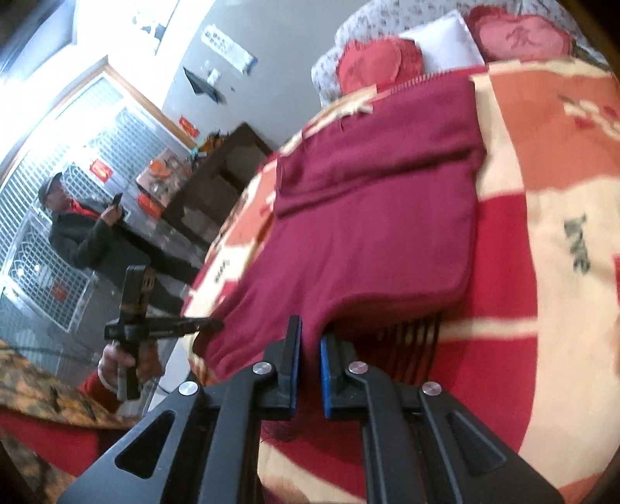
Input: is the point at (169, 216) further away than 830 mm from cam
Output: yes
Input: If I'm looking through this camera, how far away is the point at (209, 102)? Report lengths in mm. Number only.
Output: 1670
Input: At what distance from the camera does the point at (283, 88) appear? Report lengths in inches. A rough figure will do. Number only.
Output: 53
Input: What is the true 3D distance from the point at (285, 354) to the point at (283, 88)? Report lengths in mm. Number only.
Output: 1779
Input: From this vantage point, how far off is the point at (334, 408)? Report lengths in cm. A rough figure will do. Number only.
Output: 7
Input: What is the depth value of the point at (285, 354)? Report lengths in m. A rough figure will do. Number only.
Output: 0.09
